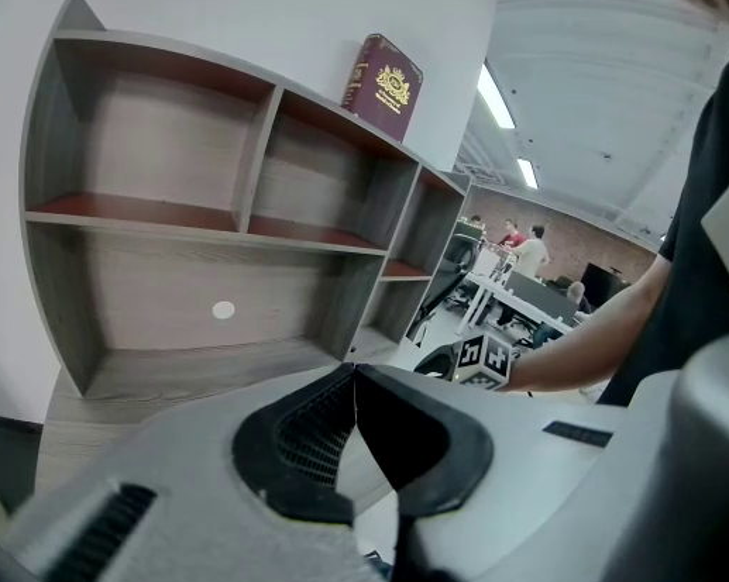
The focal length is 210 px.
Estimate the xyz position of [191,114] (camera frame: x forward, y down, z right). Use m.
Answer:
(0.207, -0.275, -0.279)

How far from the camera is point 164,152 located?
0.704ft

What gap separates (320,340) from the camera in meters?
0.648

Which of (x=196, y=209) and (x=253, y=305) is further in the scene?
(x=253, y=305)

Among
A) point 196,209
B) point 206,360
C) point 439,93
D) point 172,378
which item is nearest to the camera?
point 196,209

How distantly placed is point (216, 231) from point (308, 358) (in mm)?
418

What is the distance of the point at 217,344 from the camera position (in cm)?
46.6

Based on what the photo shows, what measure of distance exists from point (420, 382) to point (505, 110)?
2.534m

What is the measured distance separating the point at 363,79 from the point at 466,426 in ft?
1.632

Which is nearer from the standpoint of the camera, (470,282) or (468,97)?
(468,97)

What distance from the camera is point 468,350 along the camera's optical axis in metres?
0.335

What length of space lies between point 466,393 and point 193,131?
0.461m

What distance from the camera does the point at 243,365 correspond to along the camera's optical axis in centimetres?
45.6

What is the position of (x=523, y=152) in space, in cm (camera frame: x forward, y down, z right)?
(271.5, -224.7, 278.5)

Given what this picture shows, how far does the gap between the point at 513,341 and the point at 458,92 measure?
141.86 inches

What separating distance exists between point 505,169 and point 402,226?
4742 millimetres

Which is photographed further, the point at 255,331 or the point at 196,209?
the point at 255,331

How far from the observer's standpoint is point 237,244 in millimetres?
380

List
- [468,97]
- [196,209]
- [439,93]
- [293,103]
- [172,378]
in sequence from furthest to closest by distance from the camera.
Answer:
[468,97], [439,93], [172,378], [196,209], [293,103]

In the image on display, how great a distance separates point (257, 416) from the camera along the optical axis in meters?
0.067

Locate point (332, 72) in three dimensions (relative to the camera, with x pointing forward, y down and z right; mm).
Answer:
(287, -427, -59)

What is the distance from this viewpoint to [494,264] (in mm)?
2453

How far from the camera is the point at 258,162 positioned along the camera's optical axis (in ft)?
0.737
